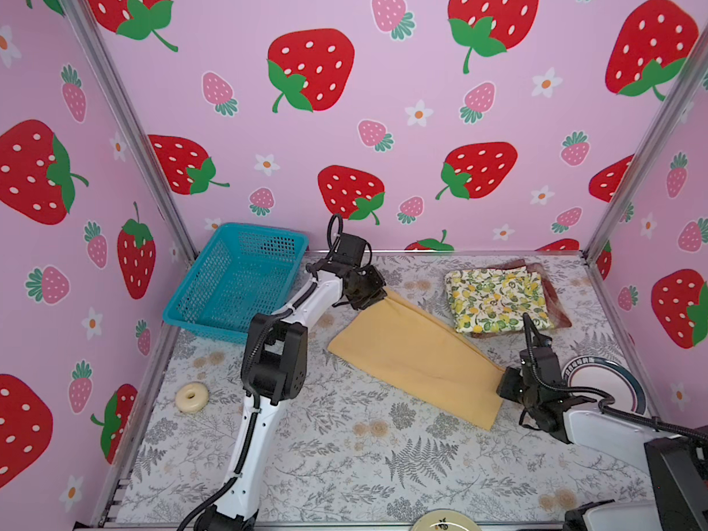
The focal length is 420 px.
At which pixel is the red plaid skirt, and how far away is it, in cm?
(558, 317), 107.4 cm
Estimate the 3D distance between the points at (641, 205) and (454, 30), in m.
0.669
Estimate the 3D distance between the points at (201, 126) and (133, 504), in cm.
80.6
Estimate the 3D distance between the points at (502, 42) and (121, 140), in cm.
84.2
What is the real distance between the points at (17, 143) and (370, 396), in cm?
78.9
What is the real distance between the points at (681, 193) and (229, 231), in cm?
110.5
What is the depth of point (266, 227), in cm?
119.9
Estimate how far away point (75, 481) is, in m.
0.784
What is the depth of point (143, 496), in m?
0.822
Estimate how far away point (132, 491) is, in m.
0.828
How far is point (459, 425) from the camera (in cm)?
91.4
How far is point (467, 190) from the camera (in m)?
1.120
